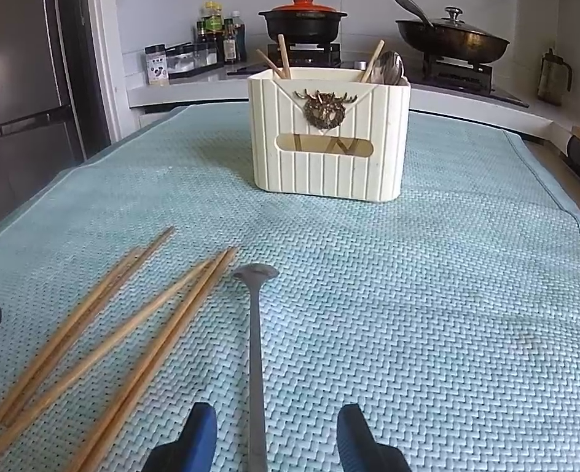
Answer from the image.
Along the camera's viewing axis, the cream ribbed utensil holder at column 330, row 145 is 37.1cm out.
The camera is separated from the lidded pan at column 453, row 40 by 80.4cm.
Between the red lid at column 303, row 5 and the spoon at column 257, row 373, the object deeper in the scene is the red lid.
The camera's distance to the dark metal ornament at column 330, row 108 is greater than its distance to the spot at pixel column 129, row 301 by 8.4cm.
